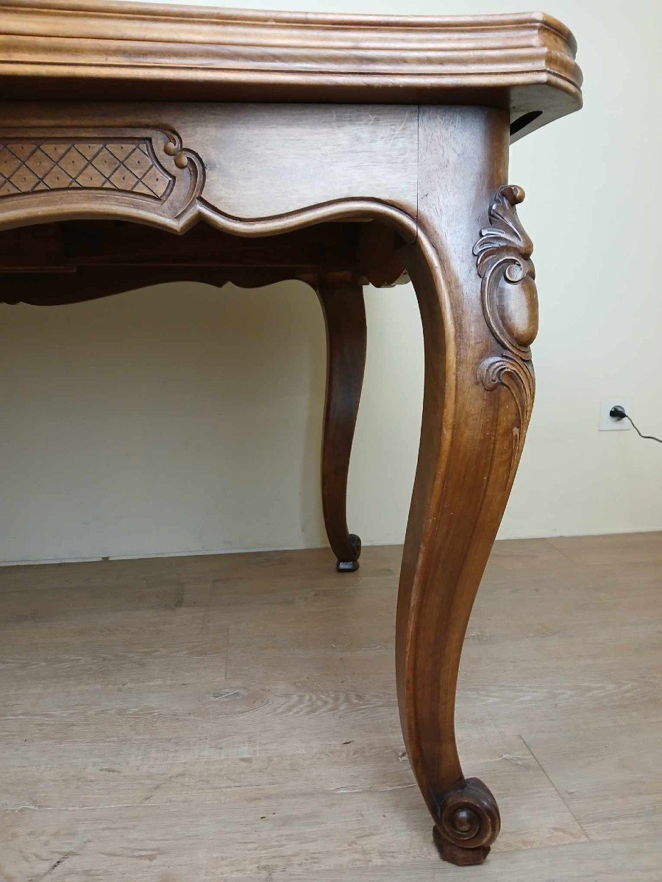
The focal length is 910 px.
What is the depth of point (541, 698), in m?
1.177
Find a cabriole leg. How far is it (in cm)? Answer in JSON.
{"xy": [460, 441], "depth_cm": 81.9}
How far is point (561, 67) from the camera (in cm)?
78.7
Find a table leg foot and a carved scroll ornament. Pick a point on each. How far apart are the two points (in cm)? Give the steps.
Table leg foot: pixel (467, 824), depth ≈ 88.1 cm
Carved scroll ornament: pixel (507, 303), depth ≈ 80.6 cm
Gap across the image ≈ 49.3 cm
Depth gap = 88.1 − 80.6 = 7.5 cm
Total distance = √(gap across the image² + depth gap²) = √(49.3² + 7.5²) = 49.9 cm
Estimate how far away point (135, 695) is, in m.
1.194
